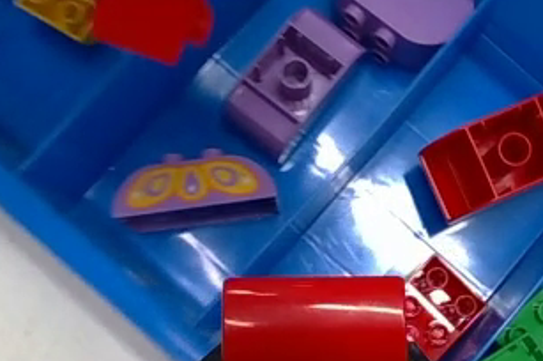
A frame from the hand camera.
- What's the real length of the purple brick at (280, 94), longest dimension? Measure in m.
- 0.058 m
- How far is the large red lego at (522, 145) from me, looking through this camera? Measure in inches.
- 10.7 in
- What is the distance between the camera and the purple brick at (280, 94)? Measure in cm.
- 29.1 cm
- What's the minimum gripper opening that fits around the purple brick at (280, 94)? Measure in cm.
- 3.2 cm
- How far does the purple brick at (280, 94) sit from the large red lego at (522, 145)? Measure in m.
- 0.102 m
